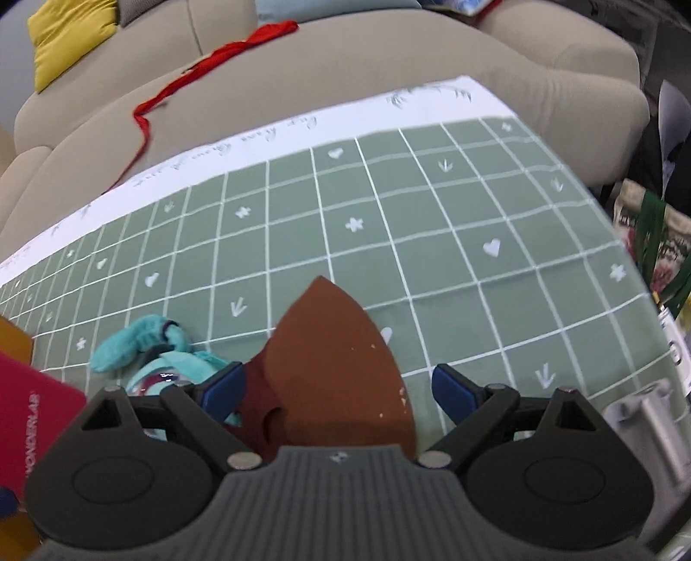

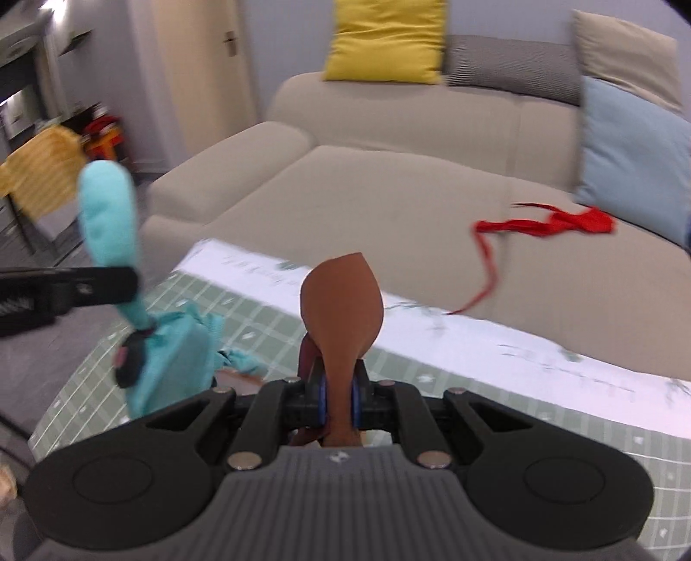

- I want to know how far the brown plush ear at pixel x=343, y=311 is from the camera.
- About 15.1 cm
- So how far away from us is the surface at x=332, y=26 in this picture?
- About 101.8 cm
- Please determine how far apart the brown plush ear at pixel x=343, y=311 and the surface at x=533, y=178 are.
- About 102.9 cm
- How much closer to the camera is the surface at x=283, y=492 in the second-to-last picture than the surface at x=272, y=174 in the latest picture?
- 95.3 cm
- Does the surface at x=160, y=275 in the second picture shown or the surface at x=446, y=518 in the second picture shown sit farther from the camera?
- The surface at x=160, y=275 in the second picture shown
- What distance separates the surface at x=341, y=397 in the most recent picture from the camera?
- About 11.3 cm
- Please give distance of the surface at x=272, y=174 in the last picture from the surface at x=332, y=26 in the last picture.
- About 75.0 cm
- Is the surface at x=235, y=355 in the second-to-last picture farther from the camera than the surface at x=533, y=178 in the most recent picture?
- No
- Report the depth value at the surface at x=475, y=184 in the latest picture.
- About 82.2 cm
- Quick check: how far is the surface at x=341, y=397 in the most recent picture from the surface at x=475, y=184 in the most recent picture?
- About 87.4 cm
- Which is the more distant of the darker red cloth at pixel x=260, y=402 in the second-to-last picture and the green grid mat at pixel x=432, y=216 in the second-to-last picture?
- The green grid mat
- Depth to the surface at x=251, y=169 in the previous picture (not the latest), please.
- About 31.7 cm
